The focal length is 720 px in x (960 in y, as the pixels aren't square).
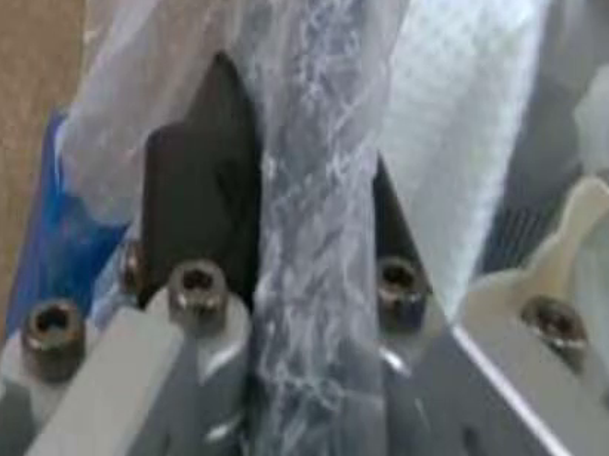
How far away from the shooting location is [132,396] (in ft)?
0.250

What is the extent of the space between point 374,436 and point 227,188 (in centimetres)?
3.2

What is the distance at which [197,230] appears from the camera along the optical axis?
0.103 m

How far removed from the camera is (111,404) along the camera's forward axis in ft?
0.247

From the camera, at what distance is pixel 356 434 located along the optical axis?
3.72 inches

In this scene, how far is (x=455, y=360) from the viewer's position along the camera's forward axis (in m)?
0.089

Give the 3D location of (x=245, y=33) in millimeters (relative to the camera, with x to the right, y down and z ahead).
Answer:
(-9, -23, 113)

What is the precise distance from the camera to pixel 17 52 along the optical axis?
0.455 m

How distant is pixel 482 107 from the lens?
14.8 cm

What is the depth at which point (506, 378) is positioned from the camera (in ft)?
0.272

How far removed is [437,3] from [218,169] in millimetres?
56

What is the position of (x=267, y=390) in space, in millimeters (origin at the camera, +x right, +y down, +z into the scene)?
(-5, 15, 92)

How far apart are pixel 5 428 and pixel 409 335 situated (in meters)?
0.051

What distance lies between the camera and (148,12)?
12.7 cm

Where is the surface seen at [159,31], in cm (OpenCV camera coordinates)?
(-2.6, -2.7, 12.7)

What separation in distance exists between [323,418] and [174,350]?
0.021m
